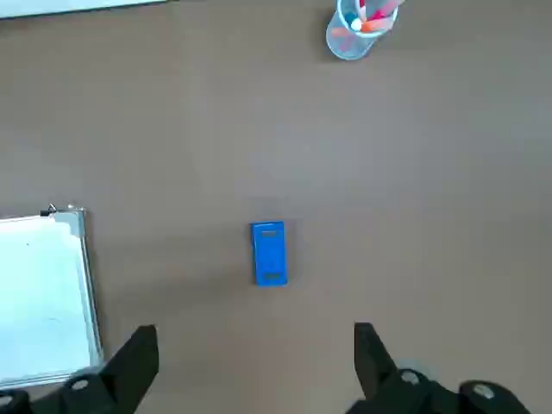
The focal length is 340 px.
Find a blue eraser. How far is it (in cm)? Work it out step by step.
Position in the image: (267, 233)
Edge pixels: (267, 221), (270, 285)
Size in the image = √((270 − 267)² + (285 − 221)²) = 64 px
Actual size ≈ 11.0 cm
Distance from the camera = focal length × actual size / size in the image = 340 × 11.0 / 64 = 58.4 cm
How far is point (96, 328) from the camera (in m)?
0.584
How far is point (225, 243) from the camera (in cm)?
59.1
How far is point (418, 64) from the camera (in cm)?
58.5
